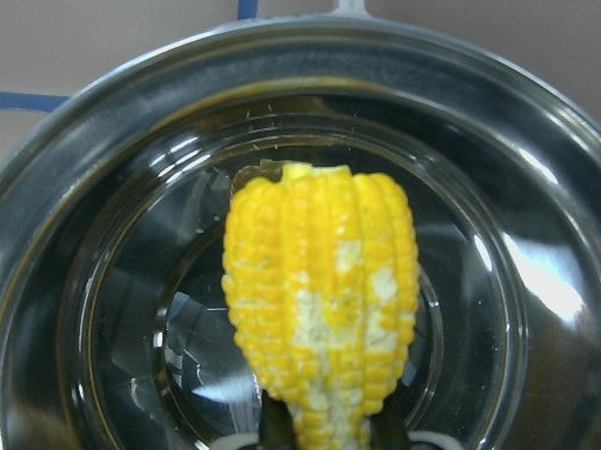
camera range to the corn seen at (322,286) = 0.126 metres.
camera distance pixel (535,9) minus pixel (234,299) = 0.163 metres.
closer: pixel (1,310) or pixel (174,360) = Pixel (1,310).
